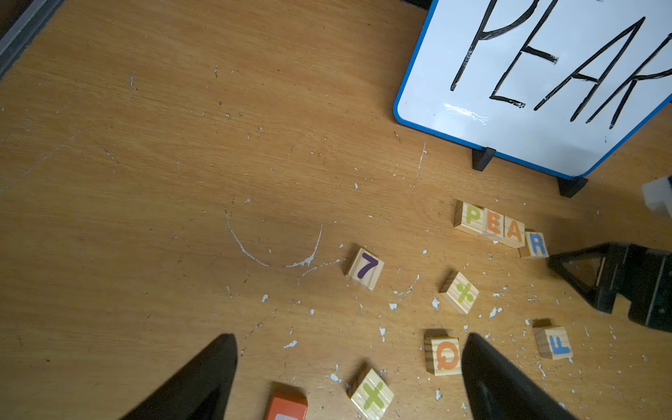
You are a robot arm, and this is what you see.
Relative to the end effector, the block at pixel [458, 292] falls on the right.
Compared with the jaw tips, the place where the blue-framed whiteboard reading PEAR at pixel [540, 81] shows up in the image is higher.
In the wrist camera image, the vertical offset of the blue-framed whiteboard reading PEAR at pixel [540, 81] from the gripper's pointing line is 9 cm up.
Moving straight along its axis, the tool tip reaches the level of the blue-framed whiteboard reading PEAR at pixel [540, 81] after 24 cm.
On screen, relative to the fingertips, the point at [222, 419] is lower.
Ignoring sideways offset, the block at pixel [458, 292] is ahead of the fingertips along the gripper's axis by 13 cm.
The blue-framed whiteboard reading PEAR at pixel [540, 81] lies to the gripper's right.
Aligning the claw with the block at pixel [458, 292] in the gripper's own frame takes 13 cm right and 10 cm down.
